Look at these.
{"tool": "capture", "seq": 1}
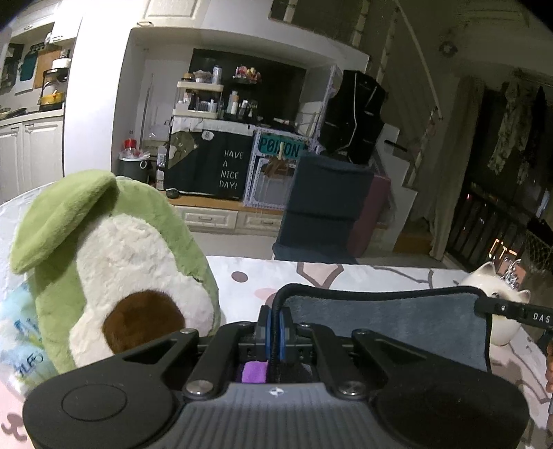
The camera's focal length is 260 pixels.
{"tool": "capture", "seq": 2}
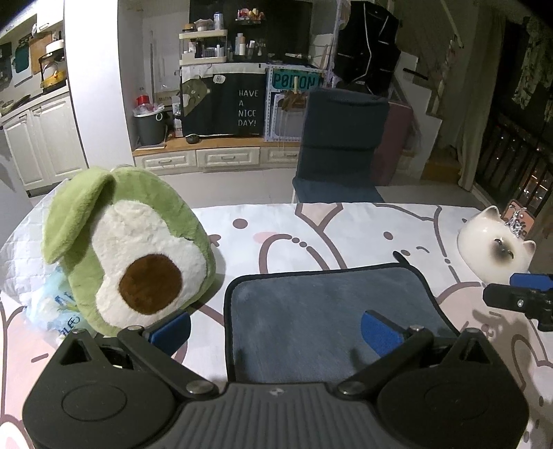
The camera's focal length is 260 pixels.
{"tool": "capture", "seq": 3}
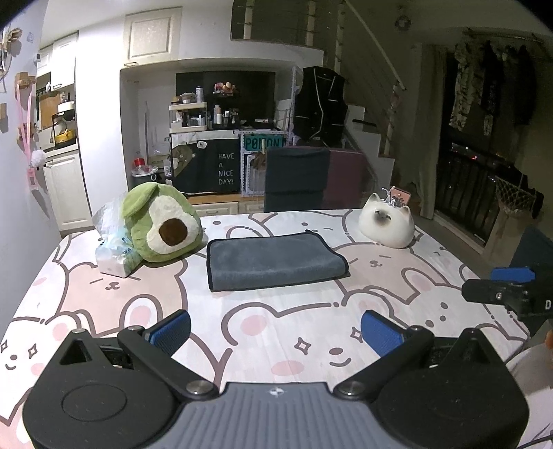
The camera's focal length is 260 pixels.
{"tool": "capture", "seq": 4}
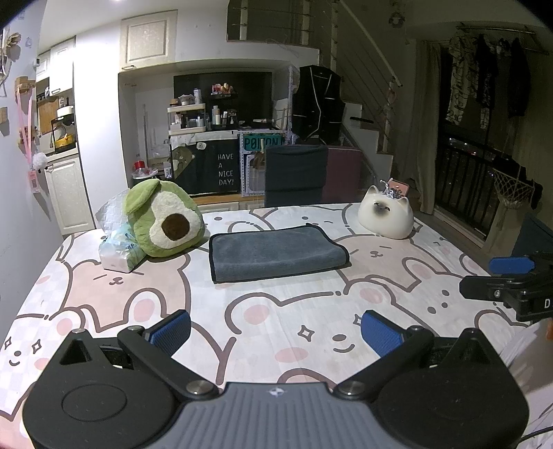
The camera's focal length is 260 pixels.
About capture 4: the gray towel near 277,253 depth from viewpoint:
577 millimeters
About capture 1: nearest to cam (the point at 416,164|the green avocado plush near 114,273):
the green avocado plush near 114,273
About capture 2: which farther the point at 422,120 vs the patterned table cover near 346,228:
the point at 422,120
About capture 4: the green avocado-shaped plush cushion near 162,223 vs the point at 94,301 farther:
the green avocado-shaped plush cushion near 162,223
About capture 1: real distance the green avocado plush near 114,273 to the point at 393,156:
2186 millimeters
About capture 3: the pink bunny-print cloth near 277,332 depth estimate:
415 millimeters
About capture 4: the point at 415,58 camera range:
2131 millimeters
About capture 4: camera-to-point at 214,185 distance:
2208 millimeters
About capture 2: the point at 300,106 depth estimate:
1597 millimeters
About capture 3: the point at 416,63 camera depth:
2123 millimeters
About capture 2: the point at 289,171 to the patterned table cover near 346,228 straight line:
1662 millimeters
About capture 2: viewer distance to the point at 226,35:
1231 millimeters
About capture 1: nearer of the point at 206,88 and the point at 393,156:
the point at 206,88
